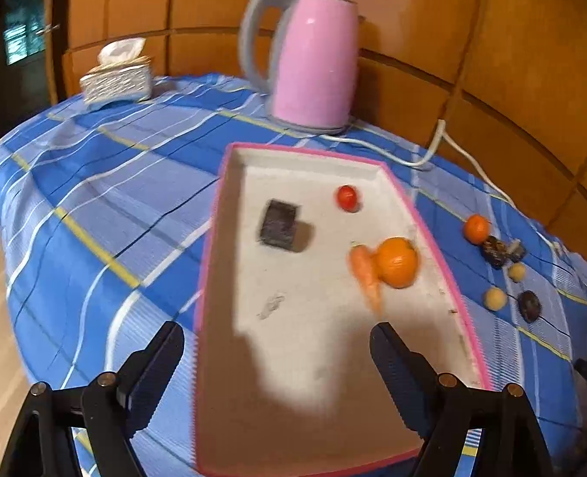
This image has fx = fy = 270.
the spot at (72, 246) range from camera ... 6.9 in
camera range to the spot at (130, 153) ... 11.9 in
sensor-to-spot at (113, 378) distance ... 2.4 in
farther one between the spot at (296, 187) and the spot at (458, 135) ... the spot at (458, 135)
